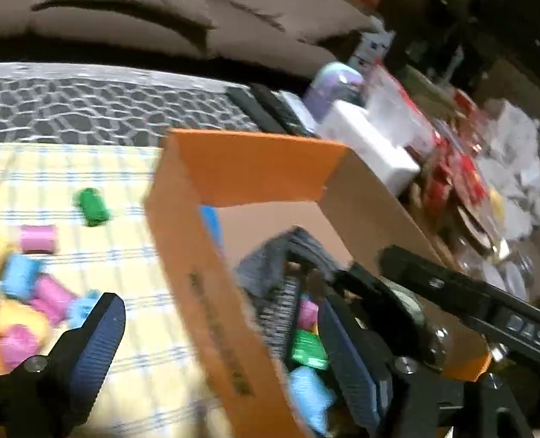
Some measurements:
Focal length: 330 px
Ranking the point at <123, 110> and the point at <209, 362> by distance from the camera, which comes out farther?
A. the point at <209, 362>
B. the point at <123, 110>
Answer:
B. the point at <123, 110>
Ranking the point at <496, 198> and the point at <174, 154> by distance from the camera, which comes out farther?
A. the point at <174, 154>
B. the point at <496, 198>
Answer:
B. the point at <496, 198>
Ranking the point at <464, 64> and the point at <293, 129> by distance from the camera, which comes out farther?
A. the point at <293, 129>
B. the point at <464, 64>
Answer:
B. the point at <464, 64>
